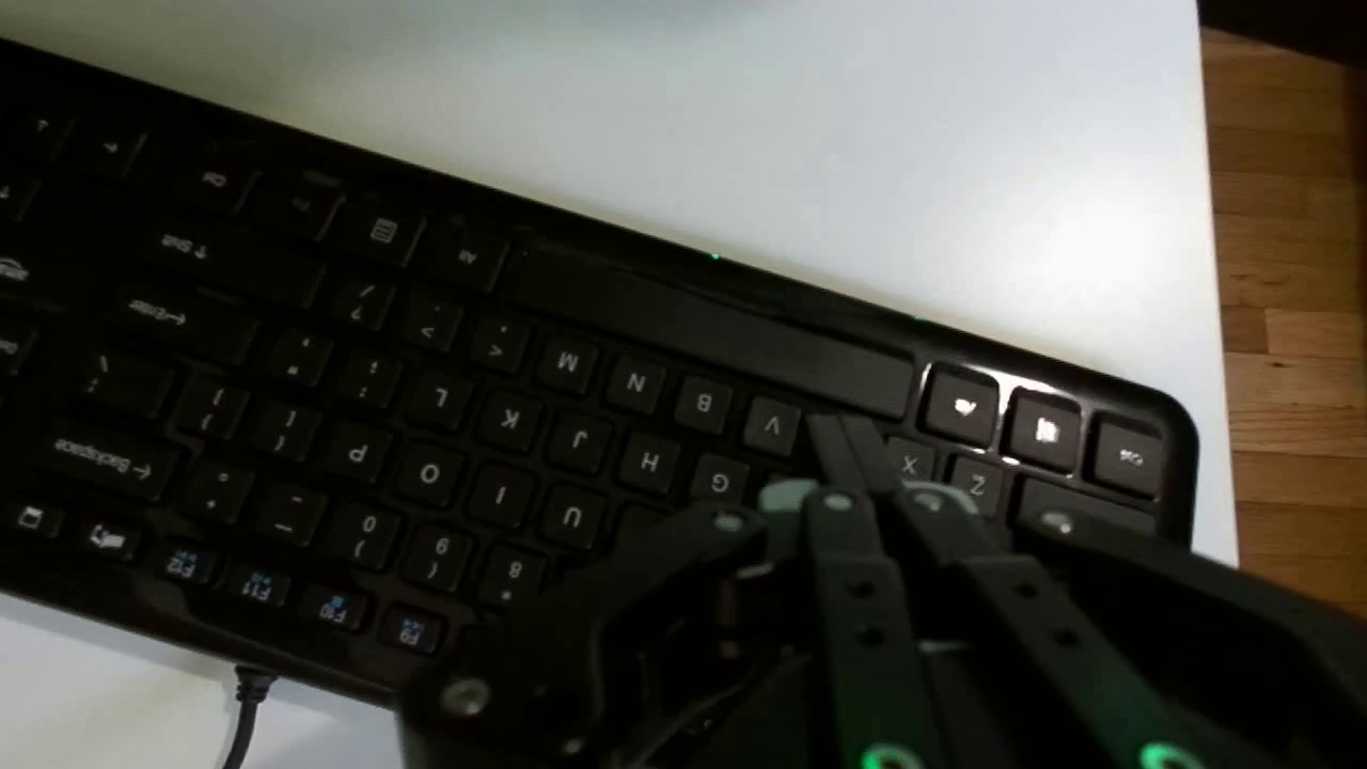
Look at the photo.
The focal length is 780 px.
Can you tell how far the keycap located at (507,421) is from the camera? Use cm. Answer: Looks like 20.4 cm.
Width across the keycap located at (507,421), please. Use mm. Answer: 14 mm wide.
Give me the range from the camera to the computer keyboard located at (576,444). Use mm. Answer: 204 mm, roughly.
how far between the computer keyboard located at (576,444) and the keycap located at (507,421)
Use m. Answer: I get 0.019 m.
